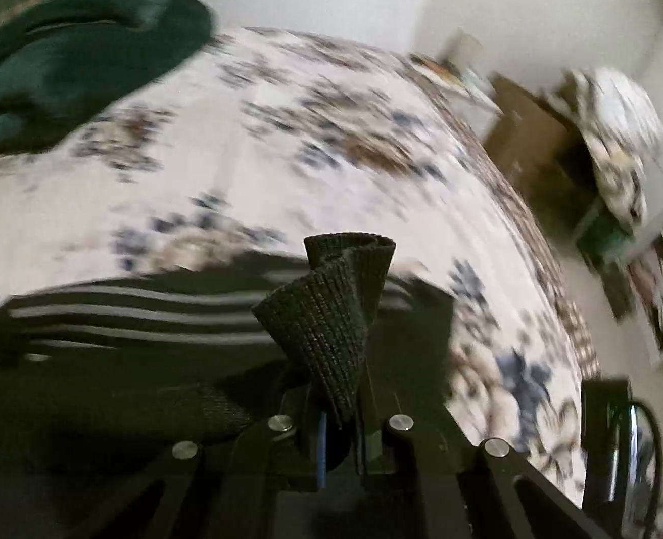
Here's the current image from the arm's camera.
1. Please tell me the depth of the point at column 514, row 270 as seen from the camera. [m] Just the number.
0.401
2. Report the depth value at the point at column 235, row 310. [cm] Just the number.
25.3
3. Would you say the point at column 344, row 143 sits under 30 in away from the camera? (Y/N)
Y
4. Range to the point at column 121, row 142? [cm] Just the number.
37.0
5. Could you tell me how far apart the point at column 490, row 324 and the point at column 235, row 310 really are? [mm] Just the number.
286
